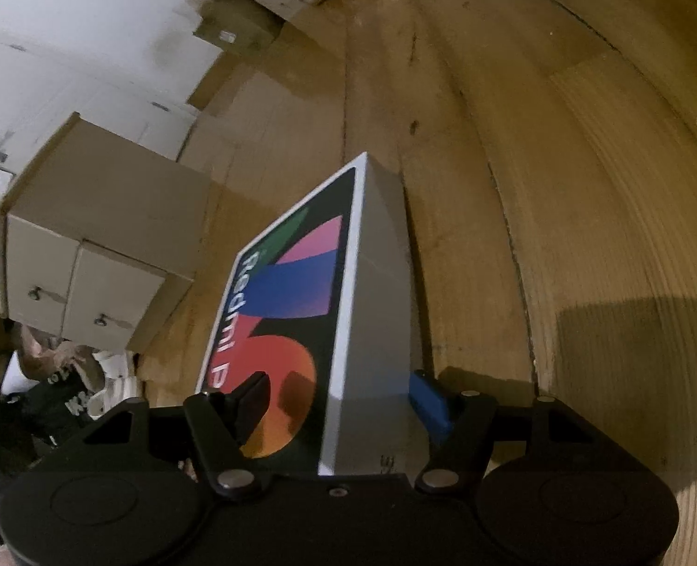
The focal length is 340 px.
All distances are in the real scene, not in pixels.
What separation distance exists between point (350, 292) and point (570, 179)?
13.6cm

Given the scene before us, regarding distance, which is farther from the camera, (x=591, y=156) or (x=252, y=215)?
(x=252, y=215)

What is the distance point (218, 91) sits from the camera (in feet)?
4.69

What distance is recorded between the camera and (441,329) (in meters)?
0.19

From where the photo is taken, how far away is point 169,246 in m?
0.54

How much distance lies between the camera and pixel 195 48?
127.6 cm

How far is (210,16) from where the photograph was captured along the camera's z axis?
870mm

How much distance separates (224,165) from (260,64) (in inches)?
20.33

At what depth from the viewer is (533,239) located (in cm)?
16.4

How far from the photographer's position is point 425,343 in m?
0.19

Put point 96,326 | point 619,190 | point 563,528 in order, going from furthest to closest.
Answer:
1. point 96,326
2. point 619,190
3. point 563,528

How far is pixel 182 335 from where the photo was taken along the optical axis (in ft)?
1.68

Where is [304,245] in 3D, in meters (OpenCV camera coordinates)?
(-0.025, -0.022, 0.197)

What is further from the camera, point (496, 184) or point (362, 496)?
point (496, 184)

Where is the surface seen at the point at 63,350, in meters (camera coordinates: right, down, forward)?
(-0.716, 0.160, 0.642)

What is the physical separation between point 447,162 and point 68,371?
917mm

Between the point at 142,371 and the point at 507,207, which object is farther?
the point at 142,371

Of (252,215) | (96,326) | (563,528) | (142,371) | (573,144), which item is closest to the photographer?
(563,528)

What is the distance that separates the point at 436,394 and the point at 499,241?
0.349 feet

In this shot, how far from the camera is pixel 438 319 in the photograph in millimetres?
190

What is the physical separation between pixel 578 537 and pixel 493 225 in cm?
17.5

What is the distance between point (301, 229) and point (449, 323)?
10.4 cm

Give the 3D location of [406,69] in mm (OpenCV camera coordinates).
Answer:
(62, -228, 314)
